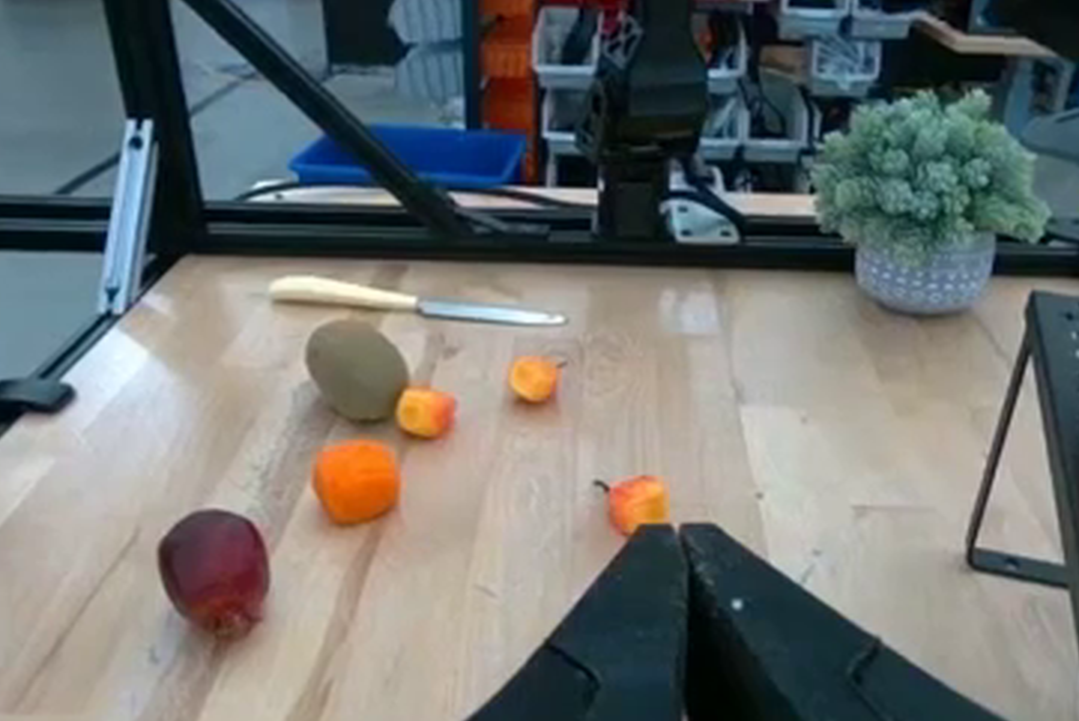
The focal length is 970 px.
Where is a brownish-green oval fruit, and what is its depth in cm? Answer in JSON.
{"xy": [357, 366], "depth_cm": 54.4}
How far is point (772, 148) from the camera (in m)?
2.29
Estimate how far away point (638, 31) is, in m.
0.66
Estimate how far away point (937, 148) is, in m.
0.62
